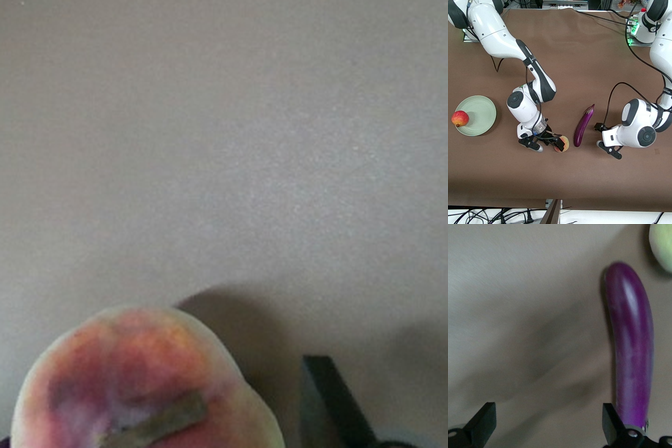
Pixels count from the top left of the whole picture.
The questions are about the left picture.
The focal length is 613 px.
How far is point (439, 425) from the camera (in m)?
0.17
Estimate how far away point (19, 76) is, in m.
0.26
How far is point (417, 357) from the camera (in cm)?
17.8
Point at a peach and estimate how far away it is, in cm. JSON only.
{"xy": [148, 423], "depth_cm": 14.9}
